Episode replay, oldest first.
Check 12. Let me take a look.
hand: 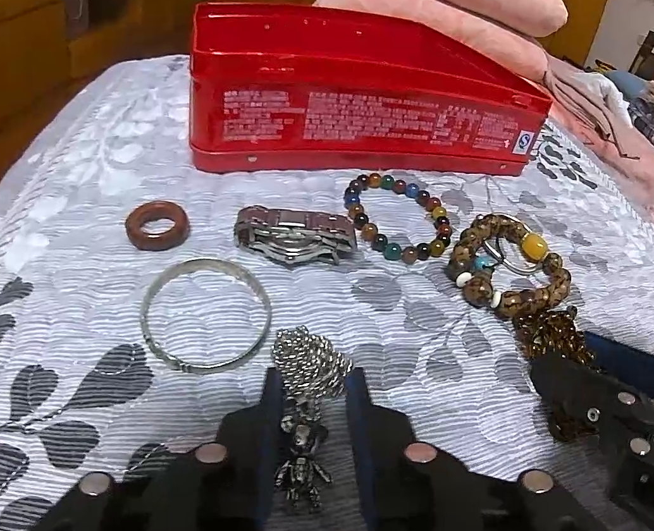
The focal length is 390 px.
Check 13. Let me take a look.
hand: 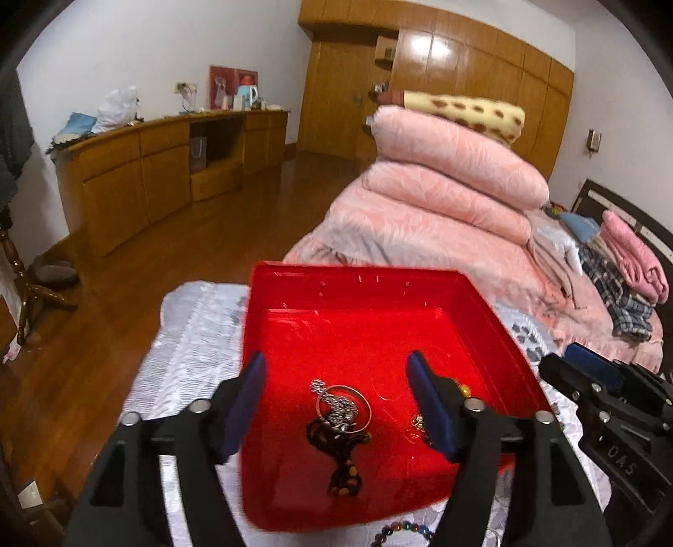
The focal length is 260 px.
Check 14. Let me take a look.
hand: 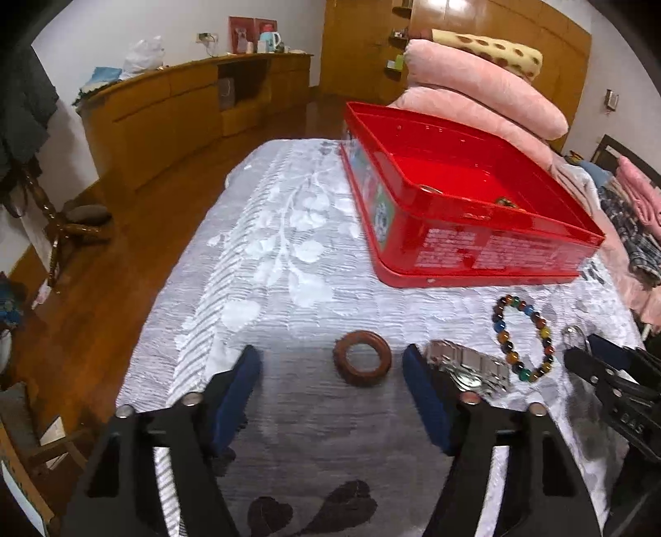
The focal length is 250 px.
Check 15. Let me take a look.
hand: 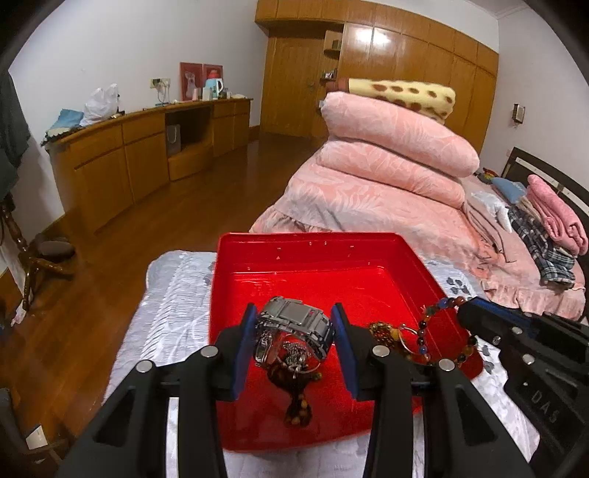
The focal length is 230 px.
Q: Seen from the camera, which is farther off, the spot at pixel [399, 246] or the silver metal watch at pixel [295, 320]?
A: The spot at pixel [399, 246]
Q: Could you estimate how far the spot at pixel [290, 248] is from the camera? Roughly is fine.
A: Around 289 millimetres
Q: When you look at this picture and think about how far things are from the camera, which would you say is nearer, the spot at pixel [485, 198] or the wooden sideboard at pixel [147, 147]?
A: The spot at pixel [485, 198]
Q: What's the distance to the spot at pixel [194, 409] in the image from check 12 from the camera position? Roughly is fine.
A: Around 112 millimetres
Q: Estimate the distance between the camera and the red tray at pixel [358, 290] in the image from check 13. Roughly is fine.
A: Around 288 millimetres
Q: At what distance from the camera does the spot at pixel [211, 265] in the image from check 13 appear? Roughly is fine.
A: Around 1090 millimetres
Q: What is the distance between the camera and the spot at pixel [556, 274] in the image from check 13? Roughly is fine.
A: Around 617 millimetres
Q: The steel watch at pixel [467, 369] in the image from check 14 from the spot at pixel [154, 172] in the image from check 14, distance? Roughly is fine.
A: Around 1527 millimetres
